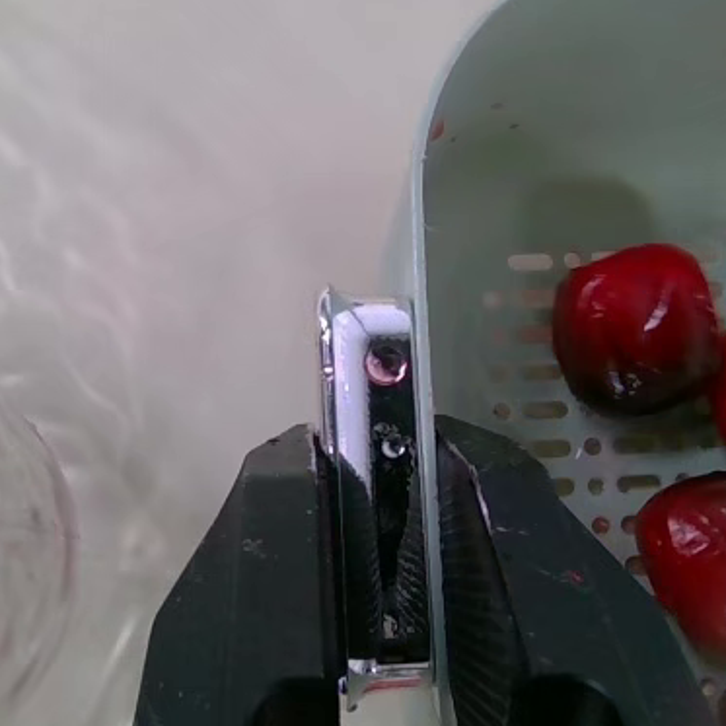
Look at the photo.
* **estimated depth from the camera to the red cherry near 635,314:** 5 inches
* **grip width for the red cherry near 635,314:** 1 inch
